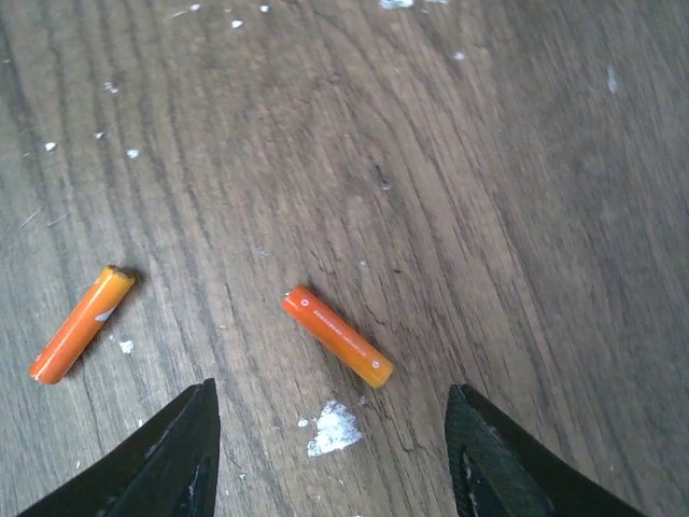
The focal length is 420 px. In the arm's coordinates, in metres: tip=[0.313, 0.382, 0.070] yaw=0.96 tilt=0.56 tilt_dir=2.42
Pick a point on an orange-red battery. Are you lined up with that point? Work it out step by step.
Orange-red battery: pixel (305, 307)
Going straight down, the gripper lands at: (339, 374)
Offset right in the image ≈ -0.011 m
Offset up in the image ≈ 0.023 m
Image right, in the arm's axes = (cos(yaw), sin(yaw)) = (cos(0.96), sin(0.96)) = (0.574, 0.819)
Image up, in the arm's axes = (-sin(yaw), cos(yaw)) = (-0.819, 0.574)
Move = offset right × image right + offset up × image up = -0.011 × (0.574, 0.819) + 0.023 × (-0.819, 0.574) = (-0.025, 0.004) m
Goal = tip + move = (0.313, 0.382) + (-0.025, 0.004) = (0.288, 0.386) m
Length of the move = √((-0.025)² + 0.004²) = 0.025 m
Lined up (within 0.02 m)? 0.025 ≥ 0.02, so no
